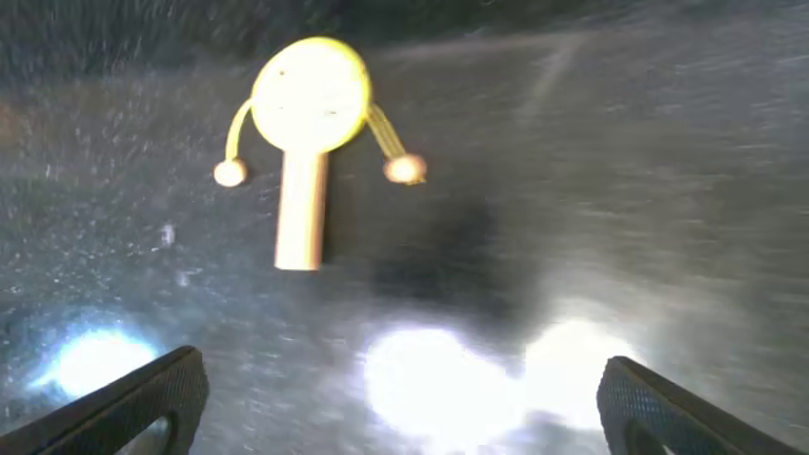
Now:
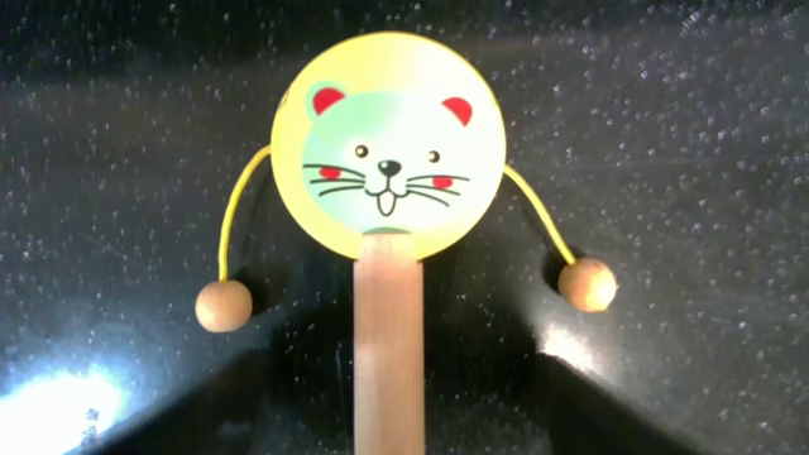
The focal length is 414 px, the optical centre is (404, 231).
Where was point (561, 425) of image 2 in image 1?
on the gripper
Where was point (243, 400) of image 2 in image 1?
on the gripper
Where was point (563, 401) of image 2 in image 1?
on the gripper
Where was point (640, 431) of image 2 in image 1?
on the gripper
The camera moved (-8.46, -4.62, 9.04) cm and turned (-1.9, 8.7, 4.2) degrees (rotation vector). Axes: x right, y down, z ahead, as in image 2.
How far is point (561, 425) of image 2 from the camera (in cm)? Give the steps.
Match in image 1: it moves with the camera, so can't triangulate
Depth by eye ≈ 7.9 cm
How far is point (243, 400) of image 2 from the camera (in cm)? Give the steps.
Match in image 1: it moves with the camera, so can't triangulate
Depth by eye ≈ 8.0 cm
